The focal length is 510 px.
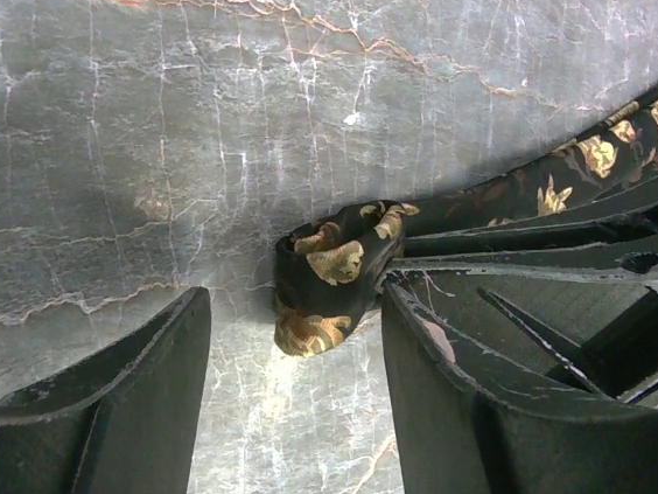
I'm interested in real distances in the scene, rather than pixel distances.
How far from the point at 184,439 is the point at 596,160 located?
0.24 meters

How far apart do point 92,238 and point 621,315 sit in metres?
0.16

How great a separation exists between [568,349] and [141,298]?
0.441ft

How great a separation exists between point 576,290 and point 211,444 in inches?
5.09

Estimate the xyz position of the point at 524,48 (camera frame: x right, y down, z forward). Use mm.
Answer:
(90, -92, 235)

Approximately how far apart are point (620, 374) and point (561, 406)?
110 mm

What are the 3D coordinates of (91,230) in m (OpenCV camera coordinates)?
(-0.066, -0.005, 0.136)

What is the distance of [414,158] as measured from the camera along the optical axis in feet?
0.68

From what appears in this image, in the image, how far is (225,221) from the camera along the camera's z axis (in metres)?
0.16

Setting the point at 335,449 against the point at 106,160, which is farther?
the point at 335,449

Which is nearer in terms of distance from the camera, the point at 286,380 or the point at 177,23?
the point at 177,23

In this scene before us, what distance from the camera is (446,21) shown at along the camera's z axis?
0.20 m

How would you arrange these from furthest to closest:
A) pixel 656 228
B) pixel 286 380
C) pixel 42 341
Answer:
pixel 286 380, pixel 656 228, pixel 42 341

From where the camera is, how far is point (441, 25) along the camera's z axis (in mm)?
202

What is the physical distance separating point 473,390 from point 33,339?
4.56 inches

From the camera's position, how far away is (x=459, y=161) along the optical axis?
222 millimetres

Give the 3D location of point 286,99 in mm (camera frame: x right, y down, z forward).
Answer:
(-14, -49, 166)

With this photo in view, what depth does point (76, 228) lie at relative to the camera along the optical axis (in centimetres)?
13.4

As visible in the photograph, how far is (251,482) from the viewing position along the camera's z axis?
0.19 metres

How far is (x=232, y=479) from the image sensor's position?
0.18m

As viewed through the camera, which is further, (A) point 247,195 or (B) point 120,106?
(A) point 247,195

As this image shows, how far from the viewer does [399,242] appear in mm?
181

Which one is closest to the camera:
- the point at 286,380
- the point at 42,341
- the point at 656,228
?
the point at 42,341
